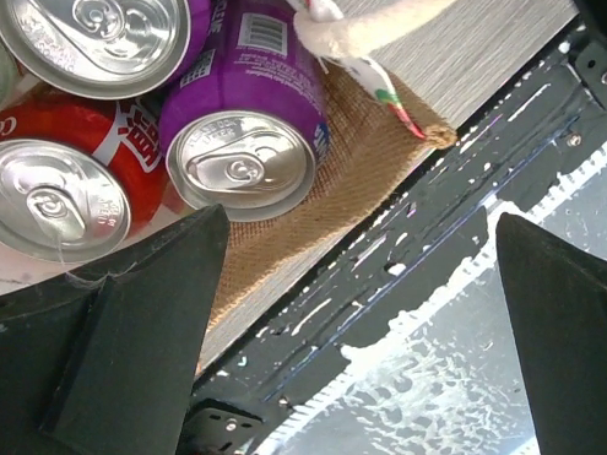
How far do the fingertips need to slide left or right to match up with the red cola can @ (50, 200), in centimetres? left: 11.2 cm
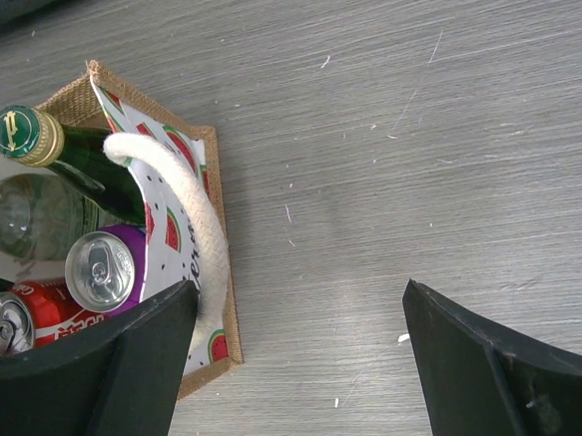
How far do the fingertips need to slide left or right to match up with the green bottle @ (31, 135), in centimetres? left: 12.8 cm
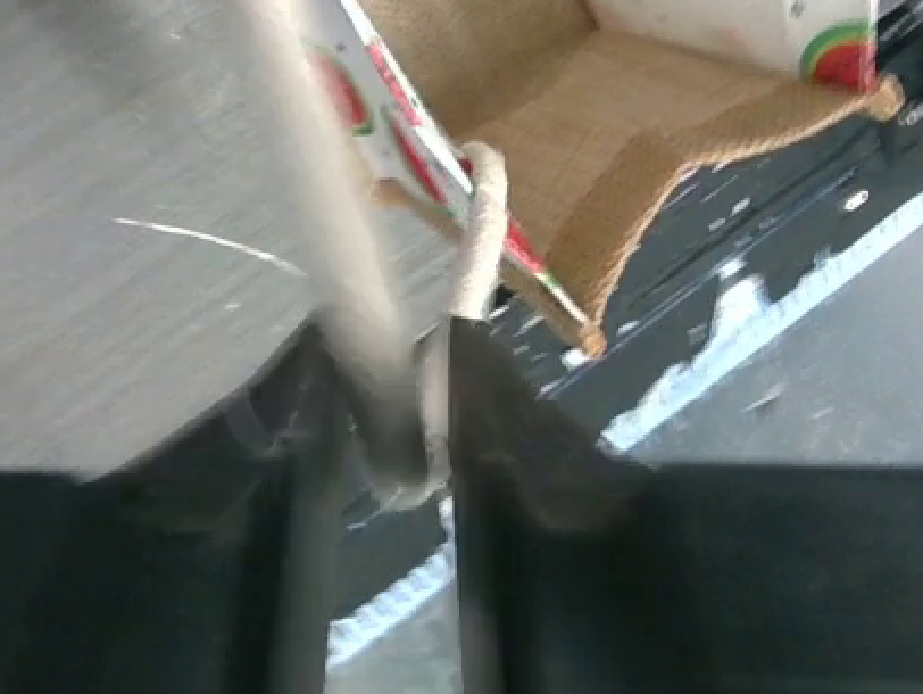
How far do the fingertips need to slide left or right to match up with the bag @ (589, 14), in centimetres? right: 7.9 cm
